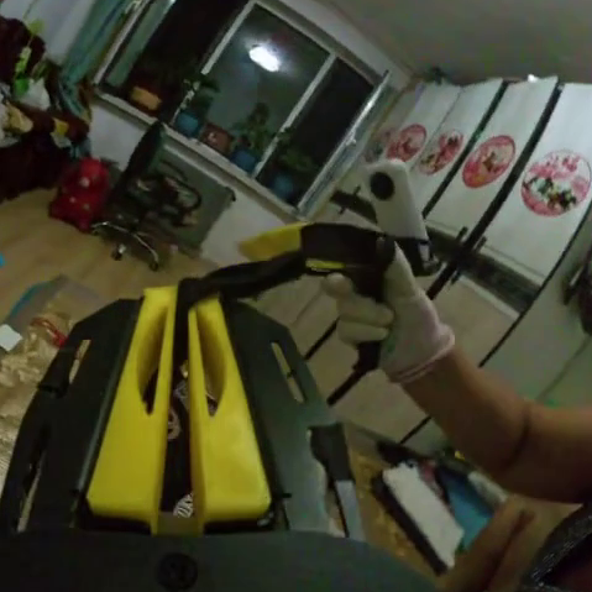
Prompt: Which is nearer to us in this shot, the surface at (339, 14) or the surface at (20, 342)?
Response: the surface at (20, 342)

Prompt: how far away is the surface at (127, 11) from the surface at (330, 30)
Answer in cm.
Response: 195 cm

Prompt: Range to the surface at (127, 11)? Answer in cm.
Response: 232 cm

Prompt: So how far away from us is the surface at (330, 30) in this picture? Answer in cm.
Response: 298 cm

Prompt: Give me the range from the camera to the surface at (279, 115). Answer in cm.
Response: 330 cm

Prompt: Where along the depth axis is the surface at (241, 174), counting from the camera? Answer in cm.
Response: 329 cm

